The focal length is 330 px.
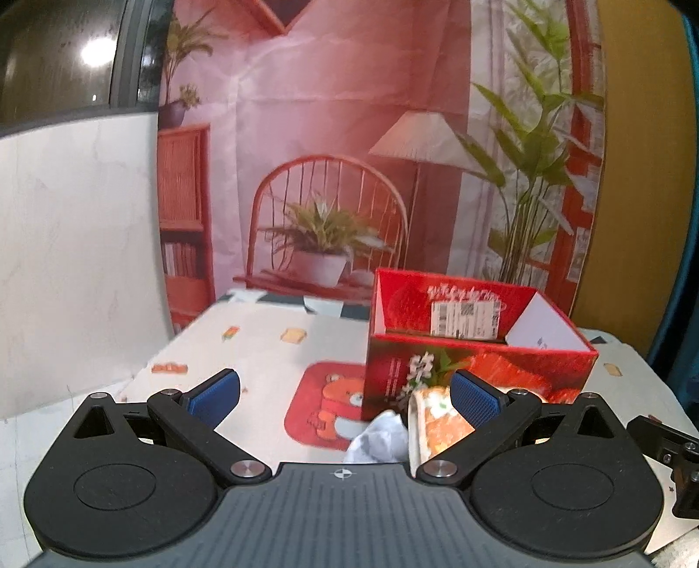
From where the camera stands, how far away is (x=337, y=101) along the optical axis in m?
0.64

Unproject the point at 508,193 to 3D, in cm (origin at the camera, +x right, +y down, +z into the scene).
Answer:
(36.7, -21.9, 63.9)

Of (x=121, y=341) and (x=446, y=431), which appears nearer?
(x=446, y=431)

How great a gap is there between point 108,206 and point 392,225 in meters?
0.90

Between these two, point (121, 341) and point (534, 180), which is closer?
point (534, 180)

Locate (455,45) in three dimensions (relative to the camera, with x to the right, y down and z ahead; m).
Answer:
(0.252, -0.555, 0.548)

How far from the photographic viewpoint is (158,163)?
760mm

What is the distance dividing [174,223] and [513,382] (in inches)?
34.36

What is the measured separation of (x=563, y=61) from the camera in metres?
0.47

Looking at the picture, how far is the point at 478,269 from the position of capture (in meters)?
0.72

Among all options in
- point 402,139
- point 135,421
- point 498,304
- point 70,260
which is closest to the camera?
point 135,421

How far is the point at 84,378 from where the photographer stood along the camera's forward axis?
892 millimetres

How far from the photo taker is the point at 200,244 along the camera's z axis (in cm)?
81.3

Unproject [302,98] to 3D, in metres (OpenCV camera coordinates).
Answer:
(-0.093, -0.446, 0.657)

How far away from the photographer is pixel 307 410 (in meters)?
0.40

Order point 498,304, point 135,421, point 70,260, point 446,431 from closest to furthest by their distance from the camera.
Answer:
1. point 135,421
2. point 446,431
3. point 498,304
4. point 70,260

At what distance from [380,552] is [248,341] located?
522mm

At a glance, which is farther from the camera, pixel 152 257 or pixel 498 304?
pixel 152 257

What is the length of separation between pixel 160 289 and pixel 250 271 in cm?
49.2

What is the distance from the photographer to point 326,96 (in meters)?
0.66

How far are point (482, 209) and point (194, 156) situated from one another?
0.71m

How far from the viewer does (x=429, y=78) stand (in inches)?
23.54

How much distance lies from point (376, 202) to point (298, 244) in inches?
8.35
